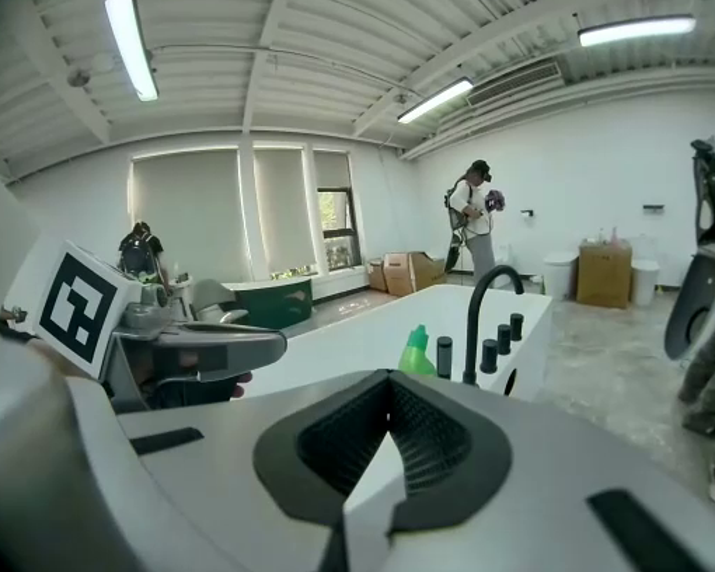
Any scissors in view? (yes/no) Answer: No
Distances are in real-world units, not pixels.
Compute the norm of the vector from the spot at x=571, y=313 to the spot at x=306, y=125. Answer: About 3.98 m
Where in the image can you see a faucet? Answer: x=471, y=331
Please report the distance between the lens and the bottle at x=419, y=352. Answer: About 0.29 m
